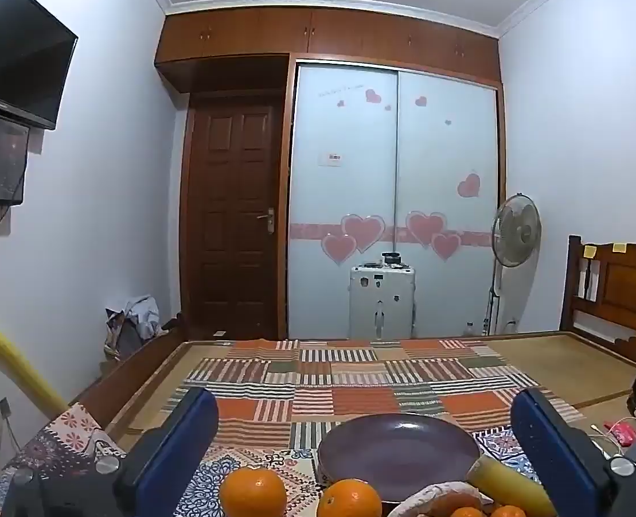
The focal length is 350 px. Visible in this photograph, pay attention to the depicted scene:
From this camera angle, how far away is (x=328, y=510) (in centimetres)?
24.8

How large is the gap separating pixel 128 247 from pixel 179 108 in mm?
1415

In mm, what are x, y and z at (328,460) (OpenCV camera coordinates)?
(7, 235, 365)

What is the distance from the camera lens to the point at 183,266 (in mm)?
2864

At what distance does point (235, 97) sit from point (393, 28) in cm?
142.1

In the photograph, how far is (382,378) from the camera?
42.73 inches

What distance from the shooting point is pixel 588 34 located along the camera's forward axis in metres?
1.201

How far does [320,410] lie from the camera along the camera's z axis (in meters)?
0.885

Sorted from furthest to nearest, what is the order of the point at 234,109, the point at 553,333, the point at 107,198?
the point at 234,109 → the point at 107,198 → the point at 553,333

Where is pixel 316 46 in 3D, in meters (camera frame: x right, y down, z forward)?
(-0.055, -1.493, 2.163)

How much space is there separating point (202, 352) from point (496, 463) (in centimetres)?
123.1

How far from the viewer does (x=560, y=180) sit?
1651 mm

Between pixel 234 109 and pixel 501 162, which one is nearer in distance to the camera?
pixel 501 162

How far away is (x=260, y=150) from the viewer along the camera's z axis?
2.830 meters

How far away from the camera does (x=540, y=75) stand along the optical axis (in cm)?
173.2

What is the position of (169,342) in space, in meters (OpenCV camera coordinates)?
(-0.587, 0.312, 1.264)

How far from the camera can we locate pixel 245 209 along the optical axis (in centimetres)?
285.8

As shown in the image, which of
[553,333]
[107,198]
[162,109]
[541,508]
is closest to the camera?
[541,508]

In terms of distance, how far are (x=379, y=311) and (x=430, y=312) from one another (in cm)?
57.0

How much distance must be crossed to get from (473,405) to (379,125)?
1921 mm

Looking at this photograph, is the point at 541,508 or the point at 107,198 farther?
the point at 107,198

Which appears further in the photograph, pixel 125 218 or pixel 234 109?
pixel 234 109

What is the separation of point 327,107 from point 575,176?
161.1cm
